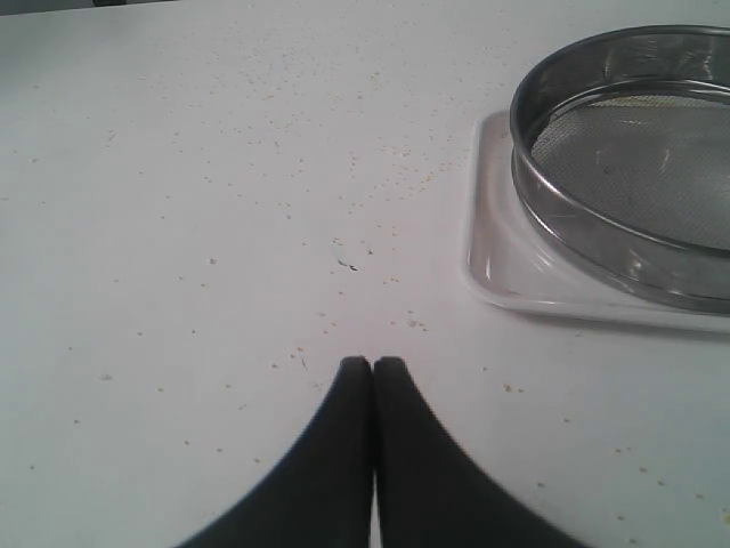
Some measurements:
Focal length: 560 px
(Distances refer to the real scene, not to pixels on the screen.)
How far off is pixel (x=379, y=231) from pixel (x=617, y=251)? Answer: Approx. 5.4 in.
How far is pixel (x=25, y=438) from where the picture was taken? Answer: Approx. 10.6 in.
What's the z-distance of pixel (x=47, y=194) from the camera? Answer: Approx. 16.3 in.
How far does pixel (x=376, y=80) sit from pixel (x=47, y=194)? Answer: Approx. 10.9 in.
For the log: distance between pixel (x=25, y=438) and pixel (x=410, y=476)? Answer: Approx. 10.4 in.
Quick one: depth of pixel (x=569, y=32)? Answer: Approx. 20.4 in.
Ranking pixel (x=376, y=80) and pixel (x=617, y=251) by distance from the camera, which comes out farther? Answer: Pixel (x=376, y=80).
